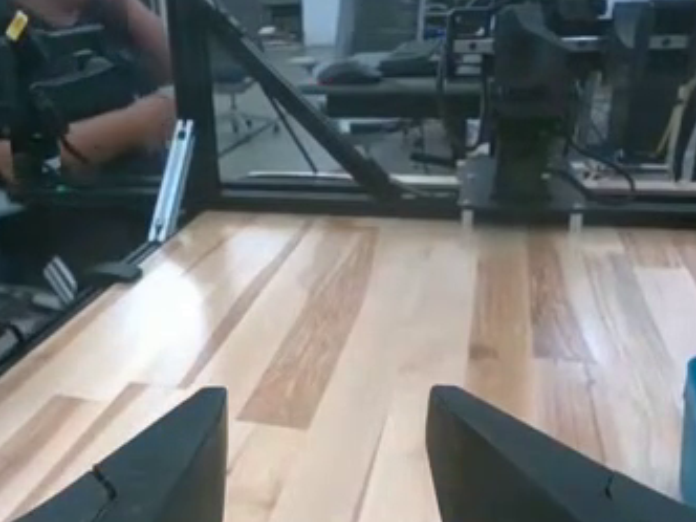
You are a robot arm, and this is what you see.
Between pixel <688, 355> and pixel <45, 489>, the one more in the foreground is pixel <45, 489>.
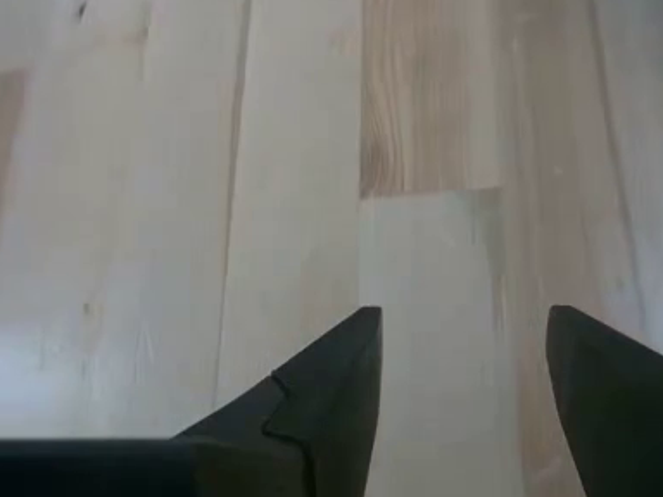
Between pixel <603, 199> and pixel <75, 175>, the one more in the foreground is pixel <603, 199>.
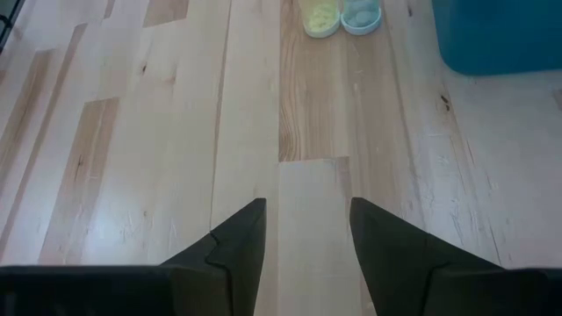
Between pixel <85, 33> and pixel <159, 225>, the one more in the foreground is pixel <159, 225>.
